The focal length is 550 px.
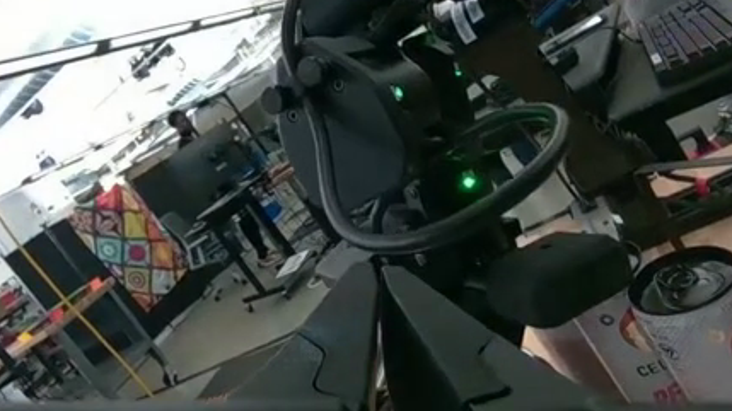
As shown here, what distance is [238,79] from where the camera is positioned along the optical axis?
211.68 inches

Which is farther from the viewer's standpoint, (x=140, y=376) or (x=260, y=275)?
(x=260, y=275)

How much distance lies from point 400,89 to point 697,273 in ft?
0.611

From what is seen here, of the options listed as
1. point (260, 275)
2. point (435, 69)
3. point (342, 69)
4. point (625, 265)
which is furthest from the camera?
point (260, 275)

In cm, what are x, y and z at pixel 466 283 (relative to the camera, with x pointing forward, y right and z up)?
(31.2, 5.5, -4.3)

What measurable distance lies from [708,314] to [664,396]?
95 millimetres

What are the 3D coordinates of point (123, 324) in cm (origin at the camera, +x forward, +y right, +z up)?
(441.8, -199.1, -98.0)

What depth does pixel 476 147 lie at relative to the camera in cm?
30.5

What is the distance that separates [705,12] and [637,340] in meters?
1.012

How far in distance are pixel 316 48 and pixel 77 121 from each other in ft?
17.972

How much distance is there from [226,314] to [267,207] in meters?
1.042

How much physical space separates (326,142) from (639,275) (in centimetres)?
19.9

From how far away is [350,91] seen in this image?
23.2 cm

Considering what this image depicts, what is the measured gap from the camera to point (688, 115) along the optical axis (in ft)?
3.101

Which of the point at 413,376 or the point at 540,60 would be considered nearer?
the point at 413,376

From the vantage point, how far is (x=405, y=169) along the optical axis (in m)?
0.233

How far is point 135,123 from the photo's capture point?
519.6 centimetres

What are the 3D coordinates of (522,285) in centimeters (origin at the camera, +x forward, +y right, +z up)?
(25.4, 7.0, -3.6)

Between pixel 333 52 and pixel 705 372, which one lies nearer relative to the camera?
pixel 333 52

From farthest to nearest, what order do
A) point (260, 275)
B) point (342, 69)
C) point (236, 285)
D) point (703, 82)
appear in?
point (236, 285) → point (260, 275) → point (703, 82) → point (342, 69)

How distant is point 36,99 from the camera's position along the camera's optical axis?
474.0 centimetres

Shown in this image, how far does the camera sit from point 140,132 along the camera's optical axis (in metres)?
5.225

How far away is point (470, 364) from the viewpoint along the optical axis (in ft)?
0.222
